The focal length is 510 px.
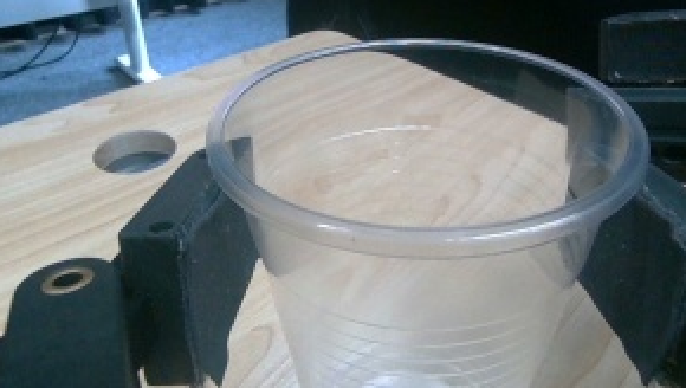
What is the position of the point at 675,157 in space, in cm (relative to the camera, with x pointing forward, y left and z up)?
(12.3, -8.2, 0.9)

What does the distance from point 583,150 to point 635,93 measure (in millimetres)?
54

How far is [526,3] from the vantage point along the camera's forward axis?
1110mm

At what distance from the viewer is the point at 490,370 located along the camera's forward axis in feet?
0.261

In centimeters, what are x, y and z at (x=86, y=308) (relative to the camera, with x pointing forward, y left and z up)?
(6.4, 3.1, -1.4)

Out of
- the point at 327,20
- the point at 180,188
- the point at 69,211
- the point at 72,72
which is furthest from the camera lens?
the point at 72,72

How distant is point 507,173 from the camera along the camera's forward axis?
0.369ft

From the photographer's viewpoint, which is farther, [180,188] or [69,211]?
[69,211]

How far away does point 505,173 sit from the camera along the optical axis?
11.3 cm

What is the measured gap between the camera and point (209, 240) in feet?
0.257

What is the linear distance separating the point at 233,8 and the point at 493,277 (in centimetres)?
237.6

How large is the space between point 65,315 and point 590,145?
0.083 metres

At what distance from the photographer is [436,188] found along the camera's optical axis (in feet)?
0.416

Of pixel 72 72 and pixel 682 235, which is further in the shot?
pixel 72 72

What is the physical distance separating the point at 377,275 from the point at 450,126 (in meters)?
0.064

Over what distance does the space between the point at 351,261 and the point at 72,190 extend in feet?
0.924

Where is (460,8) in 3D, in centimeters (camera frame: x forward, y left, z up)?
(124.1, -29.2, 46.4)

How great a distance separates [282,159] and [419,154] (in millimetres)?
38

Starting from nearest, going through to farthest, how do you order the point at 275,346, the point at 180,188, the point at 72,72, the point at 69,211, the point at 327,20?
the point at 180,188 → the point at 275,346 → the point at 69,211 → the point at 327,20 → the point at 72,72

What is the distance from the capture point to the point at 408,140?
123 millimetres

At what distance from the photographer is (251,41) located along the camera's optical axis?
1940 millimetres

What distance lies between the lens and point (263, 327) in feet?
0.754

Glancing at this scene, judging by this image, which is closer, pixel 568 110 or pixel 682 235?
pixel 682 235
